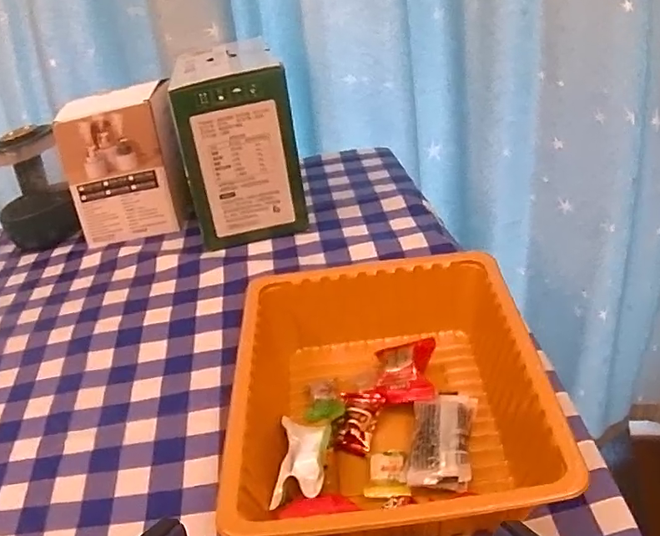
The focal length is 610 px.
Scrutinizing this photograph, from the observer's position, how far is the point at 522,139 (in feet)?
3.16

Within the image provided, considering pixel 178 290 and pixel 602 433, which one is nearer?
pixel 178 290

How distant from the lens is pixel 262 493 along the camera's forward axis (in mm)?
374

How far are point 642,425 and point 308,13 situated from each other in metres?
1.16

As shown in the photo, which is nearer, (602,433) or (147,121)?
(147,121)

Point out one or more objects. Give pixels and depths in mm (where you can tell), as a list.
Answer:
- white box (121, 175): 755 mm
- green box (238, 150): 680 mm
- orange plastic tray (534, 371): 398 mm
- dark glass jar (29, 192)

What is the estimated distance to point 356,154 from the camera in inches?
37.44

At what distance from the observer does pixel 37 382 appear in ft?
1.84

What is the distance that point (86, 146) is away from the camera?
28.90 inches

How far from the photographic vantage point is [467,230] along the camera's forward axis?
1091mm

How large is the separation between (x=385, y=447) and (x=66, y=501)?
0.25 metres

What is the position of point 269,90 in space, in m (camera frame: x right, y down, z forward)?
(-0.064, -0.192, 0.654)

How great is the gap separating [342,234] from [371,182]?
5.89 inches

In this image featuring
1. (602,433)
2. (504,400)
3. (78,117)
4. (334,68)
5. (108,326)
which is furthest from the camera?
(602,433)

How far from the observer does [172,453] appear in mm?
463

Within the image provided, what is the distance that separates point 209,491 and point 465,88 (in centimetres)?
75.9

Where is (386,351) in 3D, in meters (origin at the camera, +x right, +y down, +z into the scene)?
(0.045, 0.067, 0.497)

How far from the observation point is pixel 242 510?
13.32 inches
